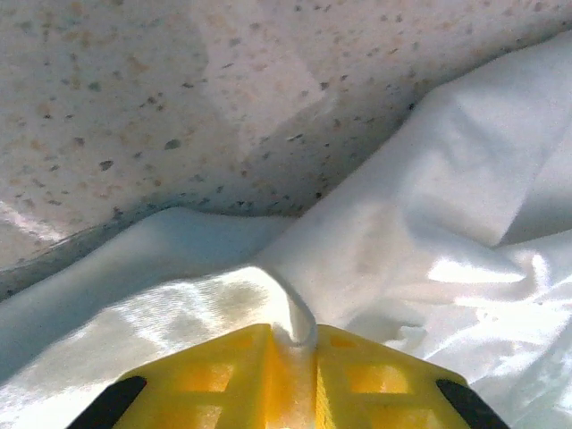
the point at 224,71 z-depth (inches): 3.8
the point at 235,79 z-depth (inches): 3.8
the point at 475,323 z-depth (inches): 6.7
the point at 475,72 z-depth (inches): 4.7
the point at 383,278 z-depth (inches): 4.8
